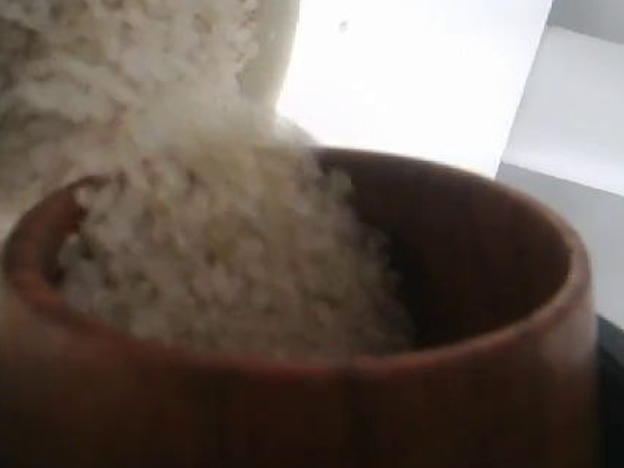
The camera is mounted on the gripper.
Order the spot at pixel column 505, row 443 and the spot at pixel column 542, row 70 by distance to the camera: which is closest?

the spot at pixel column 505, row 443

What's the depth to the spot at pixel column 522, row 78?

41.8 cm

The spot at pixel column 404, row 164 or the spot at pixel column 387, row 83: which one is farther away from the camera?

the spot at pixel column 387, row 83

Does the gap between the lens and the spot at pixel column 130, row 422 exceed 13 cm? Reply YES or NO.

NO

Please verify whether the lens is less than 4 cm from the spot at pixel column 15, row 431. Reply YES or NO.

NO

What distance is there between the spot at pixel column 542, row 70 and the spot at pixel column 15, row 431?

39.7 cm

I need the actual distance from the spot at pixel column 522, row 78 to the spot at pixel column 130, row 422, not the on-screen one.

39.1 cm

